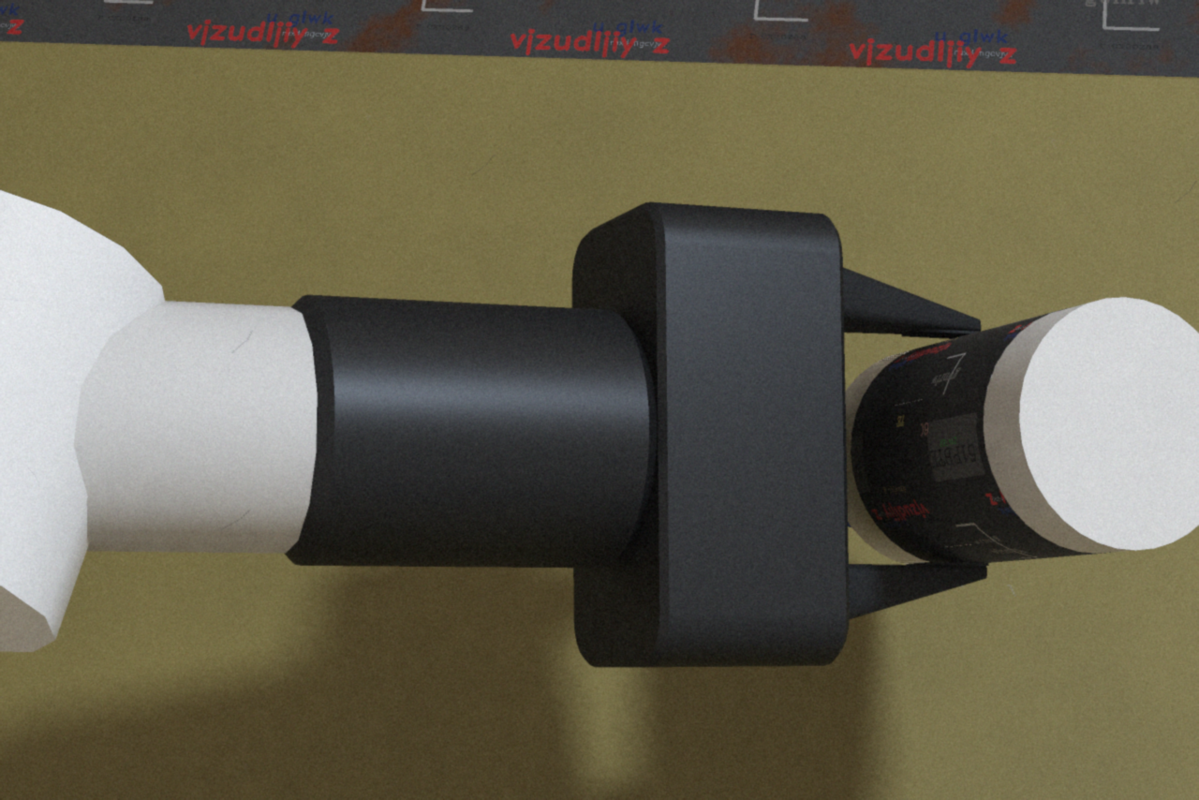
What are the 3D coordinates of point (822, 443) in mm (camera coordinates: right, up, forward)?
(49, -10, 515)

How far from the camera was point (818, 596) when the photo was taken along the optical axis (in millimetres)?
511

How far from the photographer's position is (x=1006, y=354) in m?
0.506

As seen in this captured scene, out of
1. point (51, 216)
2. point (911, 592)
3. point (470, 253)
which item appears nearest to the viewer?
point (51, 216)

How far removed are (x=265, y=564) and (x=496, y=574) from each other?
69 mm

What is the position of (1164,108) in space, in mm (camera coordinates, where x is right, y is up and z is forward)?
(172, 89, 711)

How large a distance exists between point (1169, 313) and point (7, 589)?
0.250 metres

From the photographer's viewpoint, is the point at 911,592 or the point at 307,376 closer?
the point at 307,376

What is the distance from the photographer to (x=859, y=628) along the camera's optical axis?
65.1 centimetres

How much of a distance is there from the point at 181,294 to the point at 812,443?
27.9 cm

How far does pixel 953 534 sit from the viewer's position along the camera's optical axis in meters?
0.536

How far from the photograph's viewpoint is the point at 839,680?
645mm

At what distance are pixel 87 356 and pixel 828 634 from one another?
0.170m

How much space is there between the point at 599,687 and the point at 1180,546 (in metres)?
0.166

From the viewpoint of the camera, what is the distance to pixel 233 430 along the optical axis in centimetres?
47.2

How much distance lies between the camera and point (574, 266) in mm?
556

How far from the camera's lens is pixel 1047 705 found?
63.4 cm

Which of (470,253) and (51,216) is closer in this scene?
(51,216)

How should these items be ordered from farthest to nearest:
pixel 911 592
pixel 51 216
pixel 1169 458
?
pixel 911 592 > pixel 1169 458 > pixel 51 216

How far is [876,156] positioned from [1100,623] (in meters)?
0.163

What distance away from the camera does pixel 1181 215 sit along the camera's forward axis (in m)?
0.694

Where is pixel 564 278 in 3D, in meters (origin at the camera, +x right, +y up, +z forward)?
(-0.011, 0.037, 0.711)

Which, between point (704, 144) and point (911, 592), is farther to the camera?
point (704, 144)
